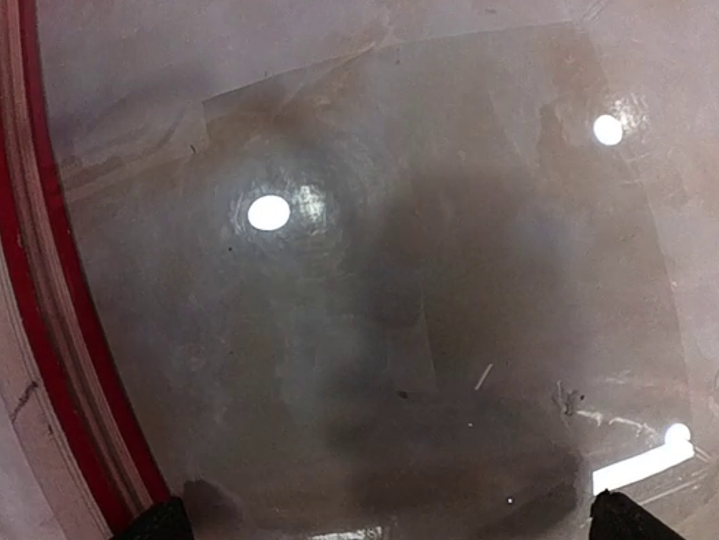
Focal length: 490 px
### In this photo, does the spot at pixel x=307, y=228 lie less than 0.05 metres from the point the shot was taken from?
No

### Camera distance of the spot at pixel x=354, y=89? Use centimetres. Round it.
10

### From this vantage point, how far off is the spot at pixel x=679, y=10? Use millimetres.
90

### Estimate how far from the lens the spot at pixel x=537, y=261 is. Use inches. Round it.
4

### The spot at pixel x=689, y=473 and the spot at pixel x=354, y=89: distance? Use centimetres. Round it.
12

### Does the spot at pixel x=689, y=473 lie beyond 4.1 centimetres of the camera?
Yes

